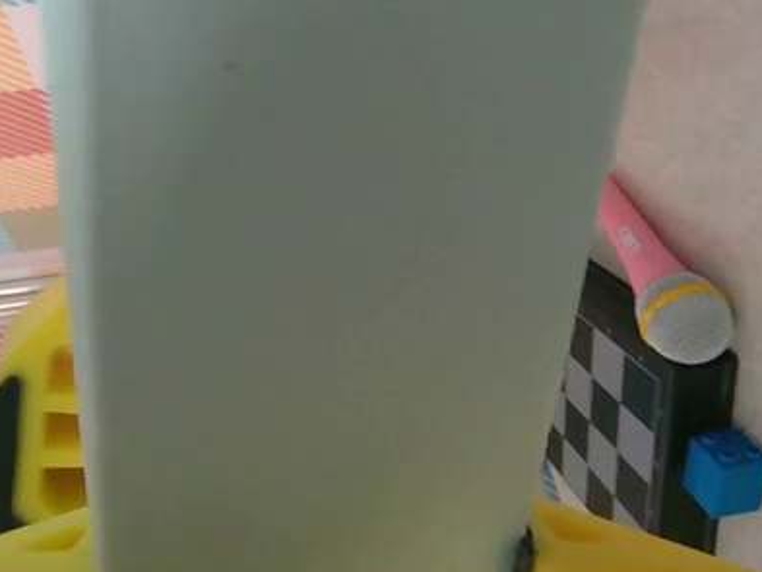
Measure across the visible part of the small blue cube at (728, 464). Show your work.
True size ~ 5.0 cm
Edge pixels: (728, 429), (728, 514)
Size in the image = 514 - 429 = 85 px
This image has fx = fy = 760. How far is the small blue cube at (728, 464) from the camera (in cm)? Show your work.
Depth = focal length * true size / size in the image = 760 * 5.0 / 85 = 44.7 cm
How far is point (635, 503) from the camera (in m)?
0.529
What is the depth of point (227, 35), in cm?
5.3
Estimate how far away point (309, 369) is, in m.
0.064
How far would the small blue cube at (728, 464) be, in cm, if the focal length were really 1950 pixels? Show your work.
Depth = focal length * true size / size in the image = 1950 * 5.0 / 85 = 114.7 cm
